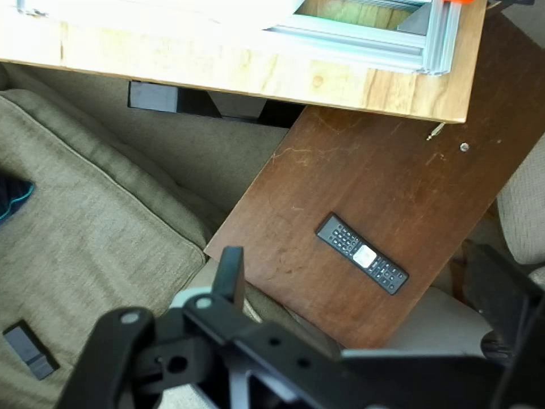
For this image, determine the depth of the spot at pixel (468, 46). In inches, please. 20.0 in from the camera.
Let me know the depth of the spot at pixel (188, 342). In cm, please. I'd estimate 11.1 cm.
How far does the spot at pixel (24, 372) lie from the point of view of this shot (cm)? It's 88.9 cm away.
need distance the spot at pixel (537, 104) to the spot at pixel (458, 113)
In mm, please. Looks like 343 mm.
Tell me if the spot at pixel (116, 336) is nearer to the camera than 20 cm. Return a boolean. True
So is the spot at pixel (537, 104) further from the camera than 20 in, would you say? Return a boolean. True
